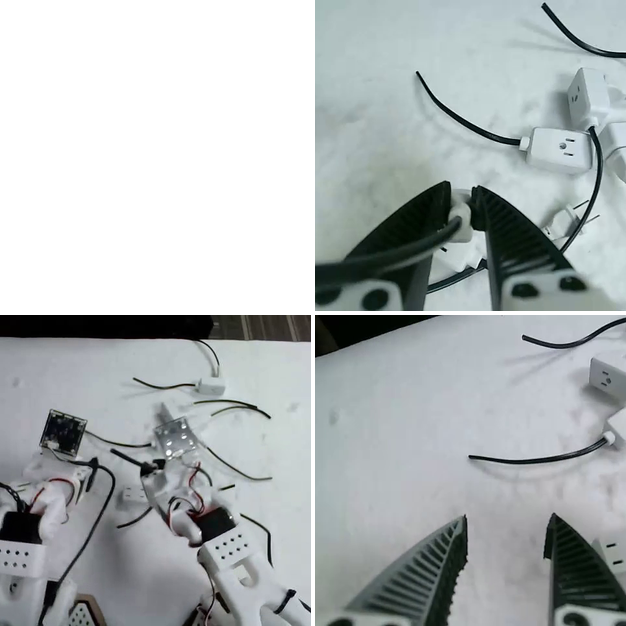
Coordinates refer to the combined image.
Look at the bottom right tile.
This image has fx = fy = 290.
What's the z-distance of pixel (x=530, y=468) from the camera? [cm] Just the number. 24
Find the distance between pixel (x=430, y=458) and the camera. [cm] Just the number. 26
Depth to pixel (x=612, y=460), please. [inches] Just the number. 9
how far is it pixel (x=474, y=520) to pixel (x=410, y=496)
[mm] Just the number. 59
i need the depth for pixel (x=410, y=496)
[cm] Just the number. 25
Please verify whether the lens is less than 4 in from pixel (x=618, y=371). No
